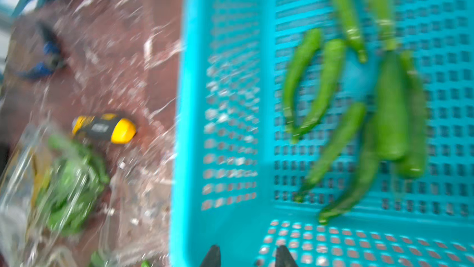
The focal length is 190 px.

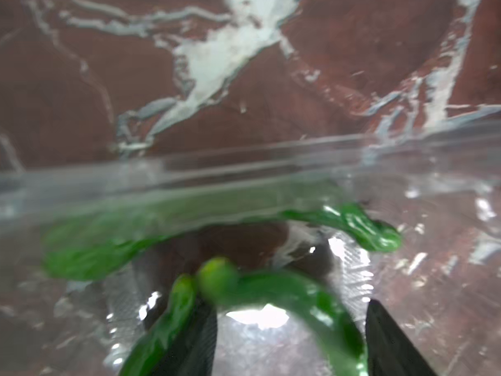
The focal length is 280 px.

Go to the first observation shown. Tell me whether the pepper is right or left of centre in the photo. right
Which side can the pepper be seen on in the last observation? left
